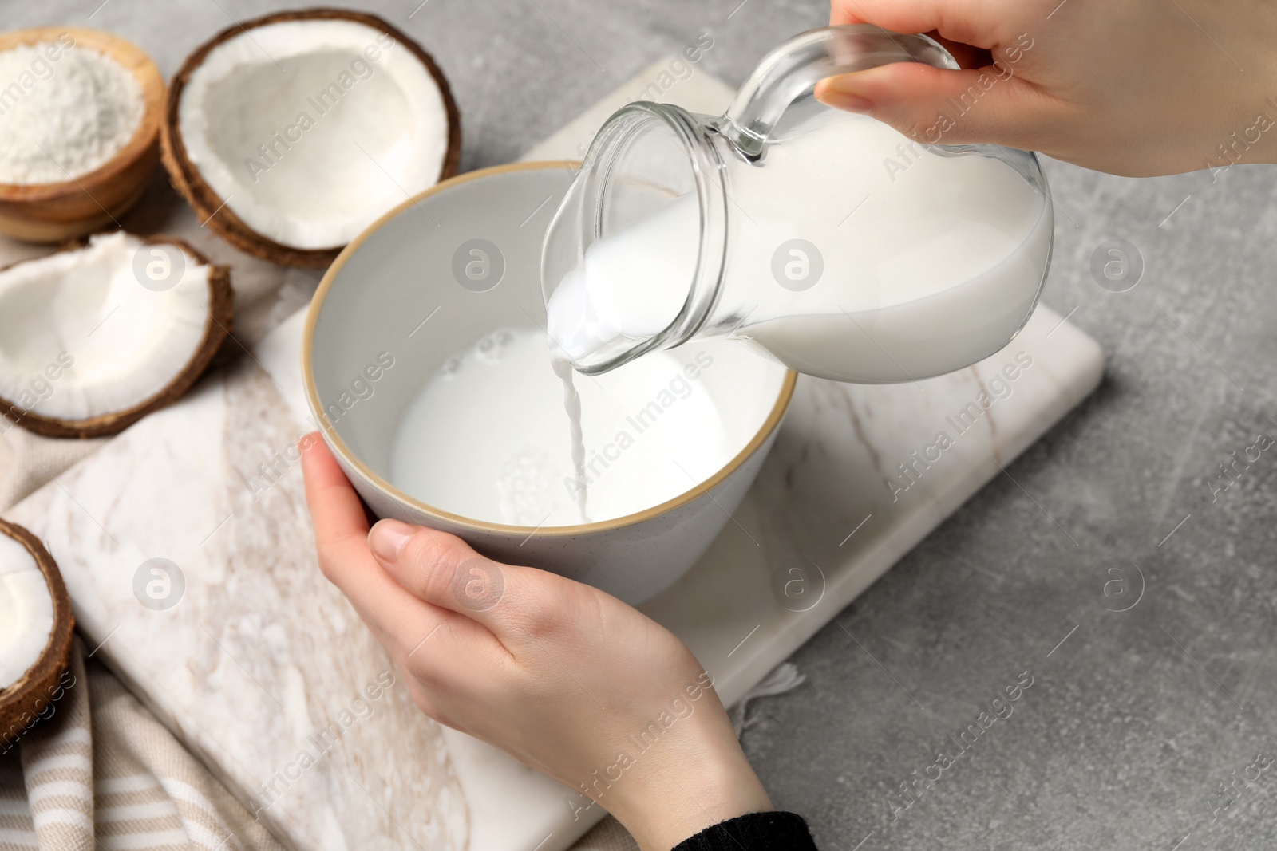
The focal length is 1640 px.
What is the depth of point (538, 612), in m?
0.453
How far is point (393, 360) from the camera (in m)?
0.555
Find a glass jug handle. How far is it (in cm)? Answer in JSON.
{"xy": [815, 68], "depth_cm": 41.9}
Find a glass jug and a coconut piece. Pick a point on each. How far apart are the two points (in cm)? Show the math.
Glass jug: pixel (798, 229), depth ~ 42.4 cm
Coconut piece: pixel (306, 131), depth ~ 64.9 cm
Offset in the image plane ~ 18.4 cm
Depth offset = 64.9 - 42.4 = 22.5 cm
Total distance = sqrt(offset in the image plane**2 + depth offset**2) = sqrt(18.4**2 + 22.5**2) = 29.1 cm
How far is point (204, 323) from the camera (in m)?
0.583
